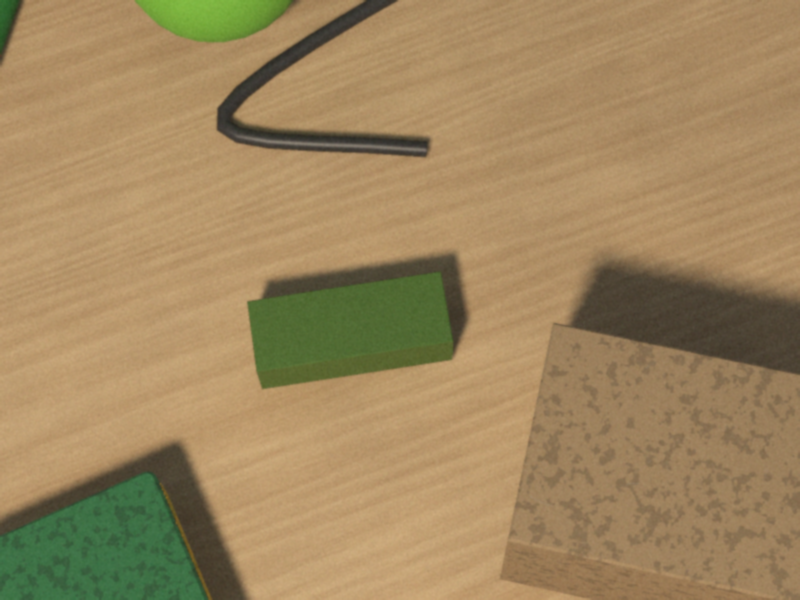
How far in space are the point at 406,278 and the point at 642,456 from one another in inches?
4.38

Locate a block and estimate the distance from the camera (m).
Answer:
(350,330), 0.578 m

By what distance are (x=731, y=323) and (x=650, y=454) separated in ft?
0.325

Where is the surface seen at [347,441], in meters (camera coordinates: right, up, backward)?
(-0.018, -0.048, -0.587)

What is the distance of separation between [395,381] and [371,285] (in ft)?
0.117

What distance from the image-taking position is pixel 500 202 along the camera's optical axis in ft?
2.019

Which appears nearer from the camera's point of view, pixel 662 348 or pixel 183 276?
pixel 662 348

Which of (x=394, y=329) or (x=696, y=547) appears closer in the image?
(x=696, y=547)

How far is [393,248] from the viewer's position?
2.002 ft

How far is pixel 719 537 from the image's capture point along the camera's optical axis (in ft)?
1.666

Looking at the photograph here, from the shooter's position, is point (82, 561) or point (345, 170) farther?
point (345, 170)

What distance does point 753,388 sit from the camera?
1.715 feet

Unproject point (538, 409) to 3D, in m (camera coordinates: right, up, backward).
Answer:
(0.042, -0.033, -0.522)

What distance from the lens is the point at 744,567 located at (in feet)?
1.656

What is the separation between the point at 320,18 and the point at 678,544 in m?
0.248

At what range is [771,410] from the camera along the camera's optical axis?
1.707ft

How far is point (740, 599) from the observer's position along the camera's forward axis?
0.513m

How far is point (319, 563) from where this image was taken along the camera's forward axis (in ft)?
1.882
